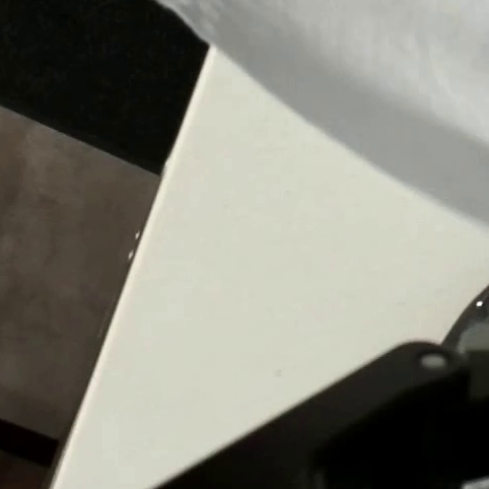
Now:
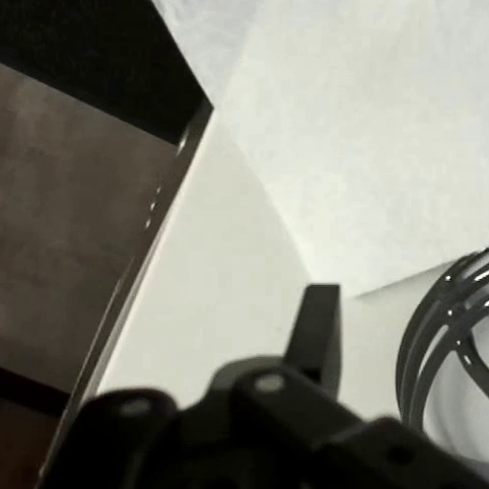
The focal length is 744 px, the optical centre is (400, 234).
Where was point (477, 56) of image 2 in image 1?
out of view
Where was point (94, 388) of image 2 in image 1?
[63, 450]
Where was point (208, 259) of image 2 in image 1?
[188, 291]
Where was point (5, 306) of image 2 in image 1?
[17, 359]
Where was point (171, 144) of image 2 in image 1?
hidden
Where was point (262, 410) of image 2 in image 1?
on the gripper
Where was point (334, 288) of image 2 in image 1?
moved
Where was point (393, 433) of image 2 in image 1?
on the gripper
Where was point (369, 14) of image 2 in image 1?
out of view
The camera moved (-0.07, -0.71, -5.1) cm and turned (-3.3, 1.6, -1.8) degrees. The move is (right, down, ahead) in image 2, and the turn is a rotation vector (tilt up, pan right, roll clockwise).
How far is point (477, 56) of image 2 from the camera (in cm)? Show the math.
Same point in image 1: out of view, so can't triangulate
Depth by eye ≈ 24.8 cm
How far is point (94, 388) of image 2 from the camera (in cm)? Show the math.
Same point in image 1: (63, 450)
Lens distortion: small
Without the rotation = (63, 450) rotated by (3.3, -1.6, 1.8) degrees = (37, 396)
Disparity in x = 37 - 94 = -57 px
Pixels from centre = 37 - 400 = -363 px
Depth = (focal length · move right - pixels from centre · move ahead) / disparity = (744 · (-0.07) - (-363) · (-5.1)) / (-57) = (-52.08 - 1851.3) / (-57) = -1903.38 / (-57) = 33.4 cm
